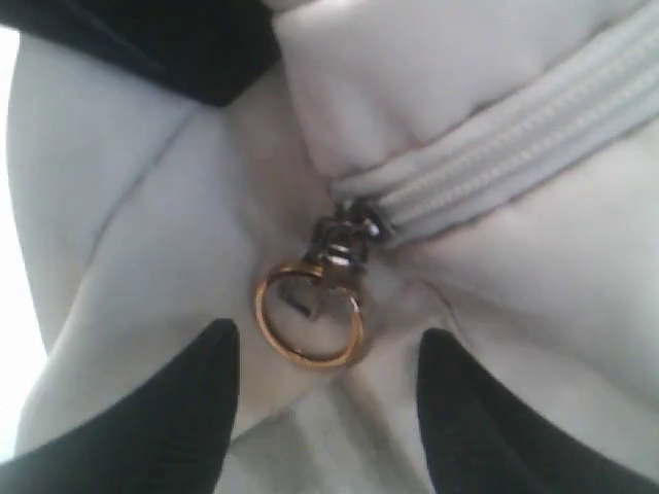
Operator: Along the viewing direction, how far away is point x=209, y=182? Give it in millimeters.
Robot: approx. 112mm
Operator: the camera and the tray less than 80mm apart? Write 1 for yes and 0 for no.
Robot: I can't tell, because I don't see any tray.
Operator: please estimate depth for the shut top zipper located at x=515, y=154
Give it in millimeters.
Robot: approx. 92mm
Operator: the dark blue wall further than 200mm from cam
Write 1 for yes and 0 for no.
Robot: I can't find the dark blue wall in this picture.
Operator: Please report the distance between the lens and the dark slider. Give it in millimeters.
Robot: approx. 103mm
